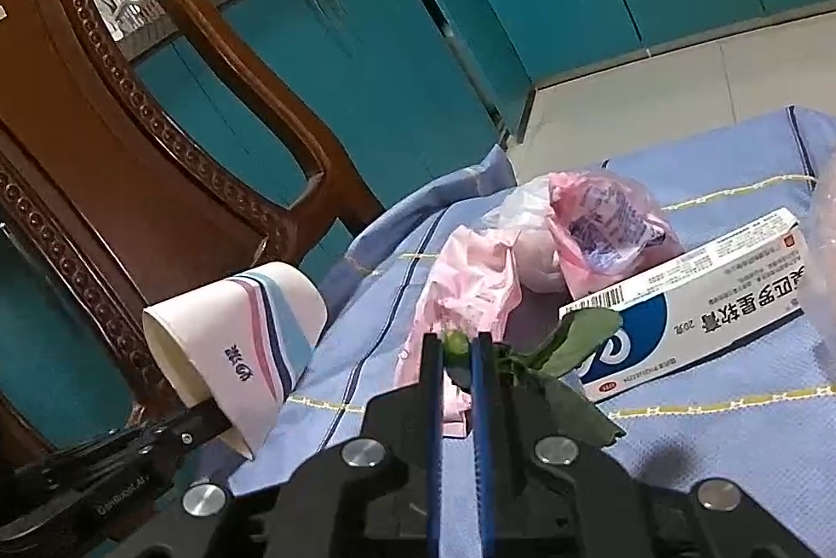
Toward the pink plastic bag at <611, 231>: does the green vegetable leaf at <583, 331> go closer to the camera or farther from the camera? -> Farther
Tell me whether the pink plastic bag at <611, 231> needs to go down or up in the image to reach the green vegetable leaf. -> Down
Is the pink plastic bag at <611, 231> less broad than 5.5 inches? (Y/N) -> Y
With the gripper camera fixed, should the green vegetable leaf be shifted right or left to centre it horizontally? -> Left
